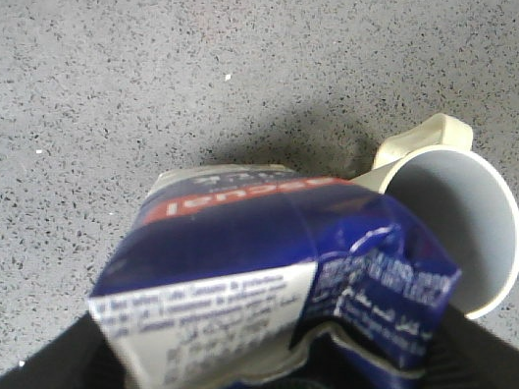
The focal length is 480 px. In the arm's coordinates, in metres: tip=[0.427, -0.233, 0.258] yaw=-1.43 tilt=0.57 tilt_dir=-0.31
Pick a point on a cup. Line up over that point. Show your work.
Cup: pixel (427, 166)
Spot straight below the gripper: (273, 318)
Error right in the image ≈ 0.117 m
Error up in the image ≈ 0.064 m
Image right, in the arm's axes = (cos(yaw), sin(yaw)) = (cos(-1.43), sin(-1.43)) = (0.140, -0.990)
Image up, in the arm's axes = (-sin(yaw), cos(yaw)) = (0.990, 0.140)
Move = error right × image right + error up × image up = 0.117 × (0.140, -0.990) + 0.064 × (0.990, 0.140) = (0.080, -0.107) m
Goal = tip + move = (0.427, -0.233) + (0.080, -0.107) = (0.507, -0.340) m
Distance to move = √(0.080² + (-0.107)²) = 0.134 m
Lined up before moving (within 0.02 m)? 0.134 ≥ 0.02, so no
